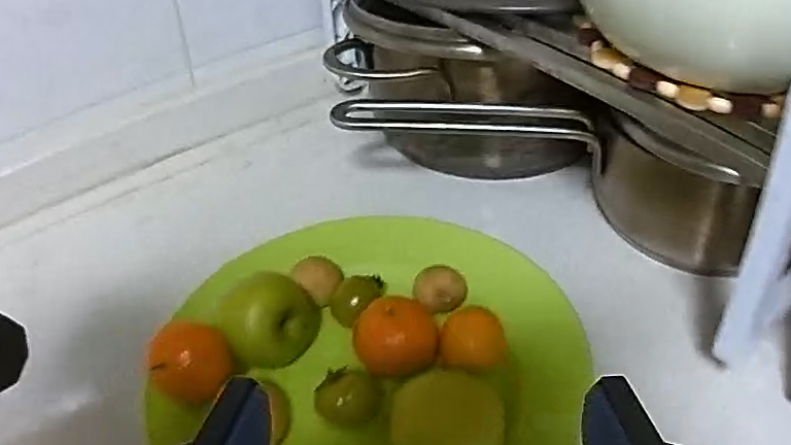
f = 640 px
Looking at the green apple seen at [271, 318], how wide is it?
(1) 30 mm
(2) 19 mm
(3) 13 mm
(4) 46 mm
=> (4)
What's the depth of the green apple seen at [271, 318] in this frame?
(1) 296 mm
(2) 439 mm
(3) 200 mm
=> (1)
